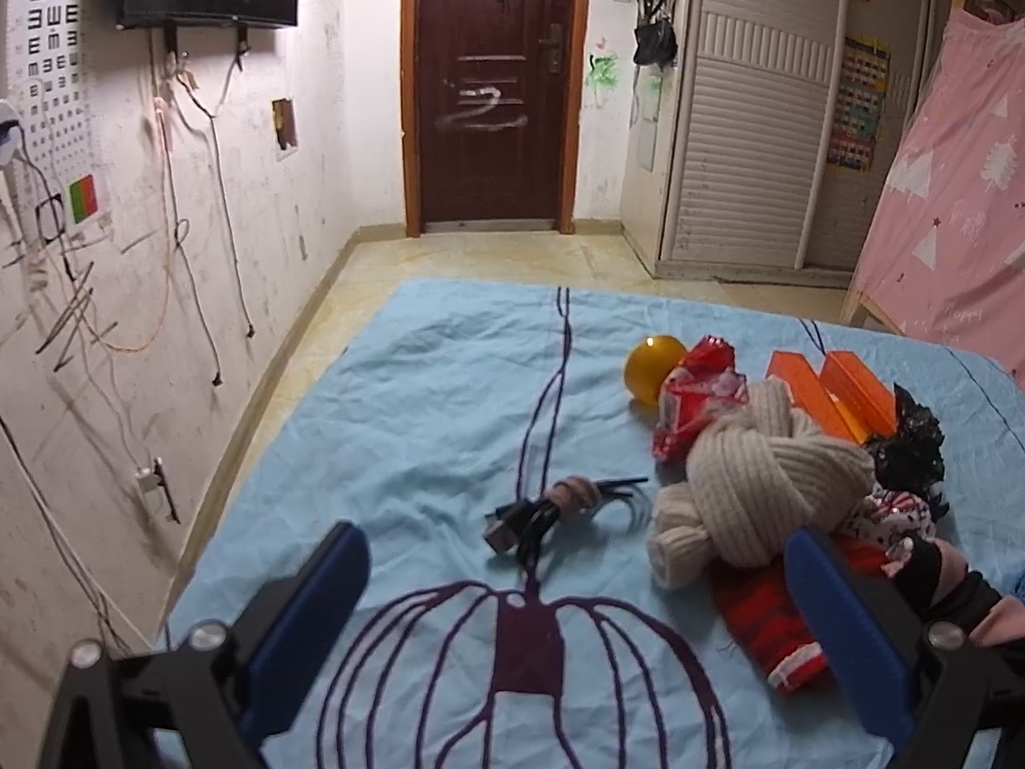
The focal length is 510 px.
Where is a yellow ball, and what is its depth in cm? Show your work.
Position in the image: (648, 366)
Opposite edges: (634, 396), (668, 336)
Apparent size = √((668 − 634)² + (396 − 336)²) = 69 px
True size ≈ 3.8 cm
Distance = focal length × true size / apparent size = 510 × 3.8 / 69 = 28.1 cm
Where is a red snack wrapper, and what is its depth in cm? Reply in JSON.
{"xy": [703, 388], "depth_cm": 22.6}
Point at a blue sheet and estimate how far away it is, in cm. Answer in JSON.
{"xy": [479, 738], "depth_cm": 13.8}
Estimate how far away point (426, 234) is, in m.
2.537
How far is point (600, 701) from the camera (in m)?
0.153
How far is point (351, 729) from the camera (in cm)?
13.2
